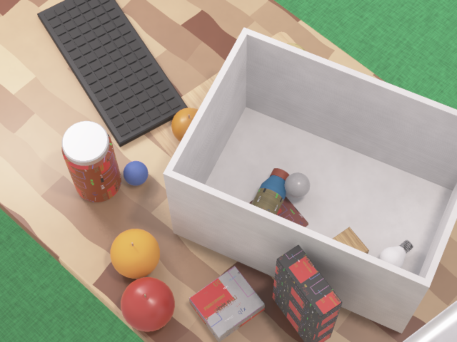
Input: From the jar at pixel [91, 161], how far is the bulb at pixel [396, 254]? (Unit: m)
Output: The distance is about 0.47 m.
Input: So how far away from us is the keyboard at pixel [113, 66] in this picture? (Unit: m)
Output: Somewhere near 1.56 m.
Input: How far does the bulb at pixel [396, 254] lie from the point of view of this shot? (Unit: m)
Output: About 1.39 m from the camera.
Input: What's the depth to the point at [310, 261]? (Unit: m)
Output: About 1.24 m.
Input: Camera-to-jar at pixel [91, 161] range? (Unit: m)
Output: That's 1.34 m.
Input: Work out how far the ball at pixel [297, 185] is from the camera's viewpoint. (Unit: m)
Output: Somewhere near 1.42 m.
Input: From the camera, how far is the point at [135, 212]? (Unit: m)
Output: I'd estimate 1.47 m.
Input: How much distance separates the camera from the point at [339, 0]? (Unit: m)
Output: Somewhere near 2.74 m.
